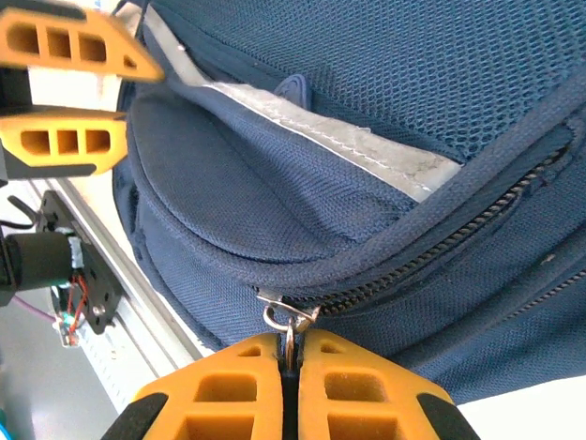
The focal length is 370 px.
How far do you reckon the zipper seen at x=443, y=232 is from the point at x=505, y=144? approximately 2.4 cm
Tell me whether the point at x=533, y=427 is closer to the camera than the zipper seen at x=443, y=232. no
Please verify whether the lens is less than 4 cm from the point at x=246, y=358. no
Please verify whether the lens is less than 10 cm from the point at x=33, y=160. no
